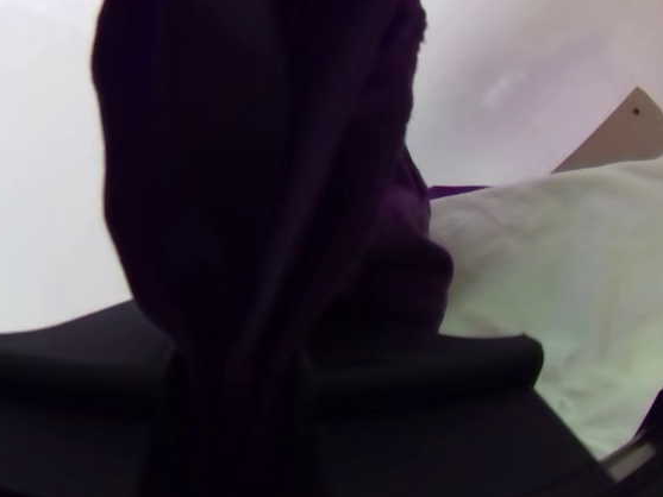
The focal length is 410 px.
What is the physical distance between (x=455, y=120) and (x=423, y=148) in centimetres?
4.3

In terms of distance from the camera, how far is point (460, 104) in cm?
35.8

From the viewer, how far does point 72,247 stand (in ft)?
1.379

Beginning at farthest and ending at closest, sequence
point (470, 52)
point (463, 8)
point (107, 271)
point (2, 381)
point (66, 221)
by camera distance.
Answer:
point (107, 271), point (66, 221), point (470, 52), point (463, 8), point (2, 381)

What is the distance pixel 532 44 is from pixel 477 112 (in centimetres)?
9.0

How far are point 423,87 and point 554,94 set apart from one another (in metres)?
0.167

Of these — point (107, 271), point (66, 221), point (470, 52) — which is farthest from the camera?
point (107, 271)

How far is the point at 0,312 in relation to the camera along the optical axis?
51.9 cm

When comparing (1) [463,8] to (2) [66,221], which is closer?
(1) [463,8]

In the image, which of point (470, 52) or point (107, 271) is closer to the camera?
point (470, 52)

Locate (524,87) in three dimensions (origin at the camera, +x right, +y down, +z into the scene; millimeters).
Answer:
(205, -149, 361)

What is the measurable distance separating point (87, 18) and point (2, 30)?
7.5 cm

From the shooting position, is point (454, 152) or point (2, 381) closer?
point (2, 381)

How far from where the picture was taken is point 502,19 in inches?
11.72

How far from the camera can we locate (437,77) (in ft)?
1.089

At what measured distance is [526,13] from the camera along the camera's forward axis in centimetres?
29.6

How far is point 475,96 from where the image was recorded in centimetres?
35.7

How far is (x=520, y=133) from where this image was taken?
402 millimetres

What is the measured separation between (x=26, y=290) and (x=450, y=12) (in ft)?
2.090

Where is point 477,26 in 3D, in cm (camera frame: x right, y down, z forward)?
(13.6, -17.9, 29.9)

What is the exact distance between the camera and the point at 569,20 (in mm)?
308

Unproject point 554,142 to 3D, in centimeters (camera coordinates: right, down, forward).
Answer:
(24.9, -10.0, 39.0)

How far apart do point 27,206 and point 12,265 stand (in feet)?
0.478
